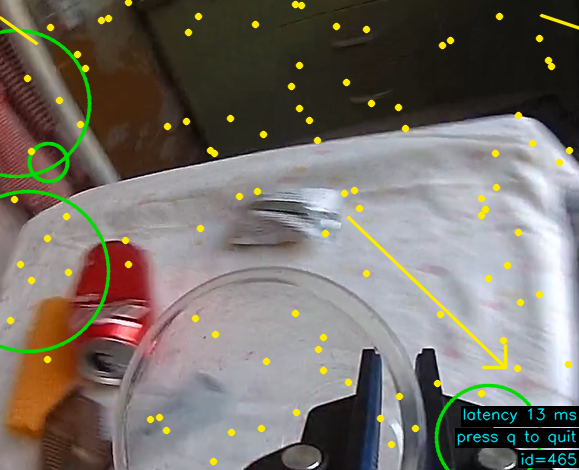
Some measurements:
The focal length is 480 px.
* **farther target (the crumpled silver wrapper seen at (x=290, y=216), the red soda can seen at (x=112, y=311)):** the crumpled silver wrapper
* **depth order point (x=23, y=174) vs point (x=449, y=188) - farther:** point (x=23, y=174)
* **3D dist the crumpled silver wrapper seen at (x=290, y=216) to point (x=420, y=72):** 131.1 centimetres
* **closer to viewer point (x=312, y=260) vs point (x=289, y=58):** point (x=312, y=260)
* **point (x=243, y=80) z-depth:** 159.9 centimetres
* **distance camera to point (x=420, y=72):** 151.2 centimetres
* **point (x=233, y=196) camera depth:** 45.9 centimetres
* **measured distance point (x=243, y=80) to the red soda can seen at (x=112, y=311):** 138.6 centimetres
